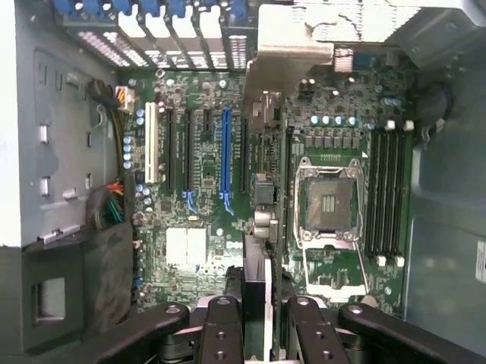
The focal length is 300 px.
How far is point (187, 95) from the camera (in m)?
0.33
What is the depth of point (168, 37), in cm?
24.4
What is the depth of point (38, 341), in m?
0.21
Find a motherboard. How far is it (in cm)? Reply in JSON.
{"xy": [208, 172], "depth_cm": 33.4}
